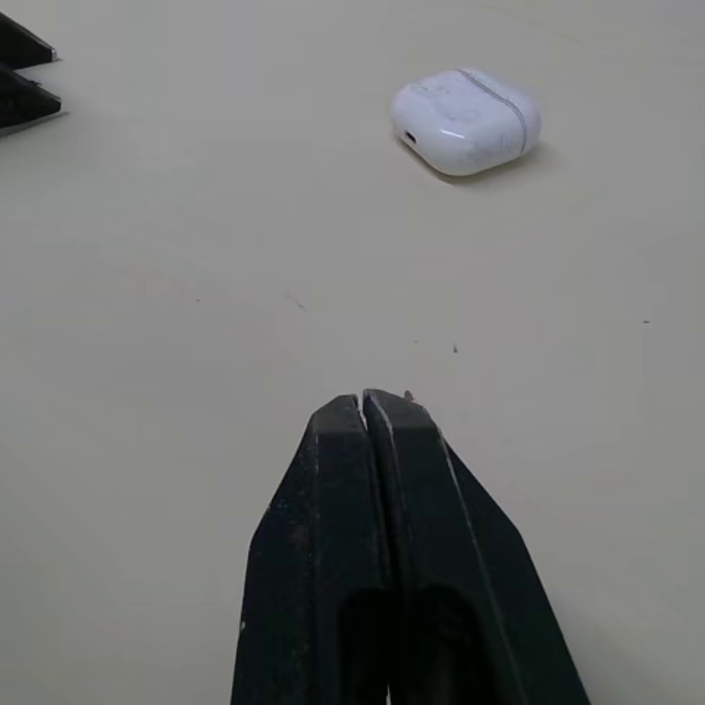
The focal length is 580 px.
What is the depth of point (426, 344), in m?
0.181
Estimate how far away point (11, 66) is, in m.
0.301
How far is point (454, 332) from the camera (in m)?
0.183
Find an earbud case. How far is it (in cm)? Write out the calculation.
Pixel: (464, 122)
Opposite edges: (402, 142), (528, 98)
Size in the image = sqrt((528 - 402)^2 + (142 - 98)^2) = 133 px
Actual size ≈ 5.0 cm
Depth = focal length * actual size / size in the image = 580 * 5.0 / 133 = 21.8 cm
